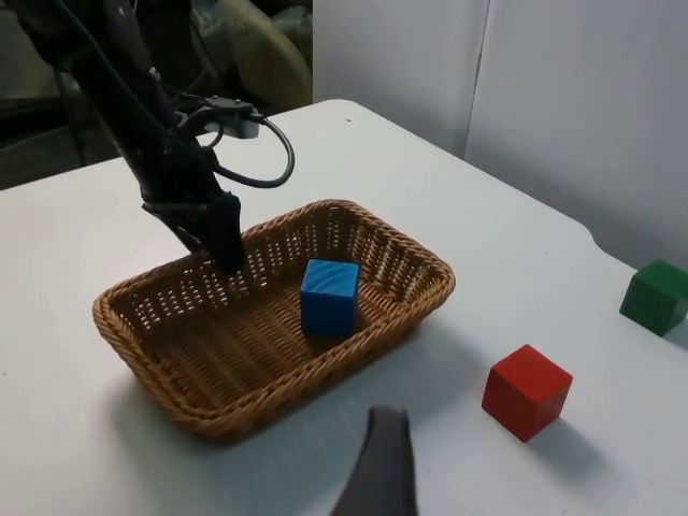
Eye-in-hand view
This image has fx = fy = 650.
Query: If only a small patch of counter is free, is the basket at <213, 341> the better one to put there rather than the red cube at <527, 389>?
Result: No.
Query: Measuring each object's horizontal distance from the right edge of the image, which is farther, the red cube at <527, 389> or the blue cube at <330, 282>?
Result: The blue cube.
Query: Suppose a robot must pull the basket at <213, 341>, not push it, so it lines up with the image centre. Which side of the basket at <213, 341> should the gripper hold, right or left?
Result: Right.
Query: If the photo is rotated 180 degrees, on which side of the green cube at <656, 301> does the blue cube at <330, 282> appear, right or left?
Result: Right.
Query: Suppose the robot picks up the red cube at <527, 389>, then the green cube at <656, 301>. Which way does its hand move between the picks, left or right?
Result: Right.
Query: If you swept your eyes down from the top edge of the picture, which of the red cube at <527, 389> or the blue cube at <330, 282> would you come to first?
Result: The blue cube.
